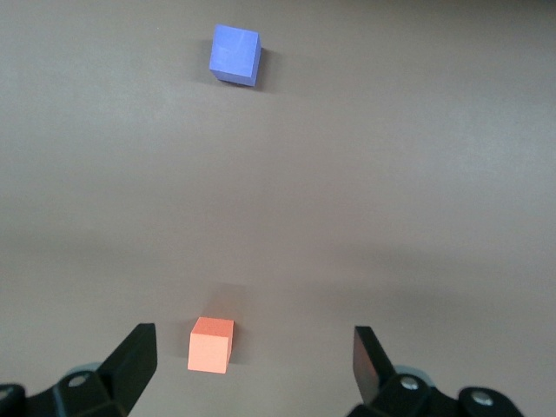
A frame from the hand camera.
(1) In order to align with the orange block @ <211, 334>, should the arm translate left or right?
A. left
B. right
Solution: A
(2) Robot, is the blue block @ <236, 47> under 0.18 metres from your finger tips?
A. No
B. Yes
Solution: A
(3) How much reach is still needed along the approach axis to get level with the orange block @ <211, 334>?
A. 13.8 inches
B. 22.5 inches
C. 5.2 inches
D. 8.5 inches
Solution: A
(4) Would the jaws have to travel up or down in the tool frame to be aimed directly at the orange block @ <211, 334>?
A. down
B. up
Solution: A
